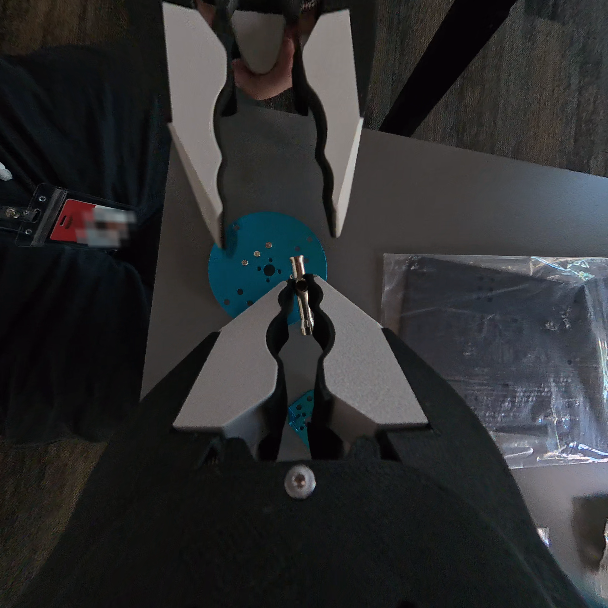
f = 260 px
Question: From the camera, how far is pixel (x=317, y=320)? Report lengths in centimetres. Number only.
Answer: 10.4

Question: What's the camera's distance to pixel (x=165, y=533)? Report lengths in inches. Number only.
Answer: 1.7

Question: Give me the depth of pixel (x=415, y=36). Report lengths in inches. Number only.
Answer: 37.1

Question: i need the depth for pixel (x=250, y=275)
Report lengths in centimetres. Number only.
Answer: 17.1

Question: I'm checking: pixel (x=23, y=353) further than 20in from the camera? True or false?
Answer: False

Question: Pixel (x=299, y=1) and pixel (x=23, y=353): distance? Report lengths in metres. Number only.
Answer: 0.386

